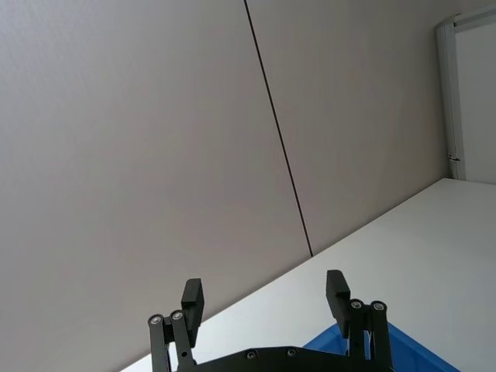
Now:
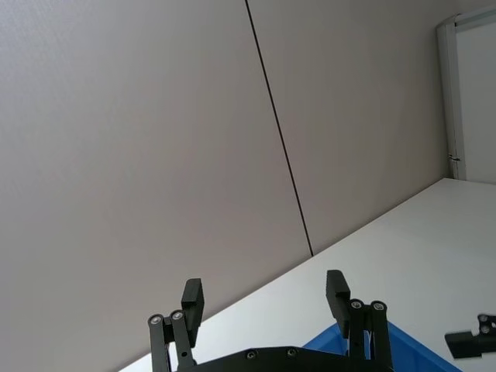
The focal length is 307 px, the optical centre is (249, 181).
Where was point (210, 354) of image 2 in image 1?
[210, 354]
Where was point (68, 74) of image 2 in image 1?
[67, 75]
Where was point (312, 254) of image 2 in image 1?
[312, 254]
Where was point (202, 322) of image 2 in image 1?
[202, 322]
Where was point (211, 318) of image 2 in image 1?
[211, 318]
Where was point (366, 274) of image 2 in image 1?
[365, 275]
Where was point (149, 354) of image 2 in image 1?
[149, 354]
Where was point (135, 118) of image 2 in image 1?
[134, 119]
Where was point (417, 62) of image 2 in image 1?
[416, 62]
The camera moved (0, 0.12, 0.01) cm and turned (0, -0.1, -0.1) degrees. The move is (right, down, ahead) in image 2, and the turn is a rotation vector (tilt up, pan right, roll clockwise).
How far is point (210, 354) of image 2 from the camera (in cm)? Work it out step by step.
In image 1: (210, 354)
Lens distortion: small
Without the rotation = (210, 354) rotated by (0, 0.1, 0.1) degrees = (210, 354)
Disparity in x = 210 - 210 = 0 px, too small to triangulate
Estimated depth ≈ 42.9 cm
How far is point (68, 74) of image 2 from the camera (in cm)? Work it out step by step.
In image 1: (67, 75)
Lens distortion: small
Without the rotation = (67, 75) rotated by (0, 0.1, 0.1) degrees = (68, 75)
Disparity in y = 75 - 74 = 1 px, too small to triangulate
Estimated depth ≈ 38.6 cm
